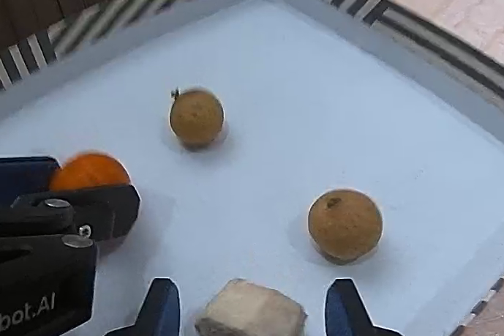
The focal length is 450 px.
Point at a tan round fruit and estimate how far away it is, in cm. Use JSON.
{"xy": [344, 222], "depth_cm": 14.4}
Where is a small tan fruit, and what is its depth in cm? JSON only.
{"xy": [194, 116], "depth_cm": 18.5}
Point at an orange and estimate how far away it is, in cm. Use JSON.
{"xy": [93, 169], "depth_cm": 15.7}
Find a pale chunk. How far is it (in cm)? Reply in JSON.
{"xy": [251, 324], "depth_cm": 12.0}
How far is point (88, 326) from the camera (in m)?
0.148
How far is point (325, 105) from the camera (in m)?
0.210
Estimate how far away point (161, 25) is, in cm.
25.3
